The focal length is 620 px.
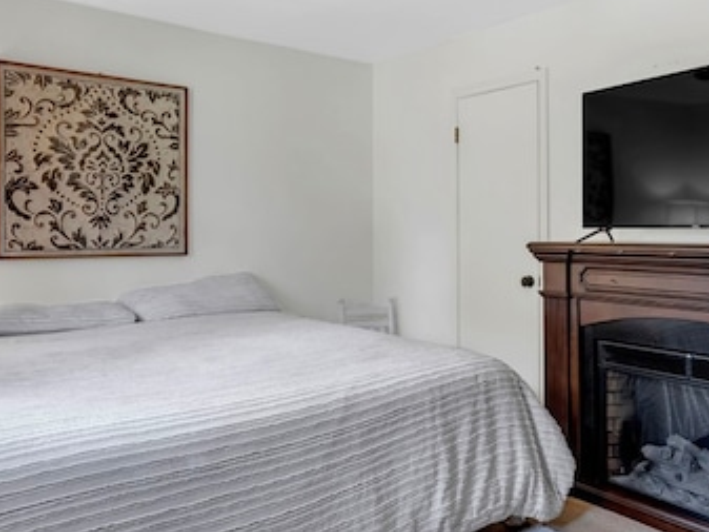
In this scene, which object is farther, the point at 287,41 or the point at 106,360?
the point at 287,41

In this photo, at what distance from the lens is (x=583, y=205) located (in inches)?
117

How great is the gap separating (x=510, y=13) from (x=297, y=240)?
1941mm

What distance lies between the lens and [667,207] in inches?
101

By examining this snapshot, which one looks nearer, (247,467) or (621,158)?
(247,467)

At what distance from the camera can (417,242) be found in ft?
13.9

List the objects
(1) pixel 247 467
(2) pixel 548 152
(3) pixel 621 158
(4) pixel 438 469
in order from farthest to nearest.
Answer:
(2) pixel 548 152 → (3) pixel 621 158 → (4) pixel 438 469 → (1) pixel 247 467

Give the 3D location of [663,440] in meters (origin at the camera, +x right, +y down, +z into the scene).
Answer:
(1.31, 0.73, 2.66)

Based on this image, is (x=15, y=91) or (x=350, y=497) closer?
(x=350, y=497)

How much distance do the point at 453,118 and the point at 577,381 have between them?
73.5 inches

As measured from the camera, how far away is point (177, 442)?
1.57 metres

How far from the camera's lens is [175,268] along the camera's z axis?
3699mm

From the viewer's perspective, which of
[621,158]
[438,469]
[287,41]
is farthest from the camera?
[287,41]

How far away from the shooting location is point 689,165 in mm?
2462

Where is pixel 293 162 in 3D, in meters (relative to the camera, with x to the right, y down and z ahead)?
(-0.41, -0.70, 4.16)

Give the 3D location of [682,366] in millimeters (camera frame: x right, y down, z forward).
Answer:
(1310, 397, 2489)

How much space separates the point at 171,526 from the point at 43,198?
226 cm

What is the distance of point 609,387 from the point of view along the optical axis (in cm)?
277

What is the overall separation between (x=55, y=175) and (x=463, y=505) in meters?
2.54

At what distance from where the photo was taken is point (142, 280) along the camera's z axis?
358 centimetres

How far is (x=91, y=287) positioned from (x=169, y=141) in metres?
0.91

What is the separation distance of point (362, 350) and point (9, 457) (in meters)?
1.30

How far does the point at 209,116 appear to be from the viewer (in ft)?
12.4
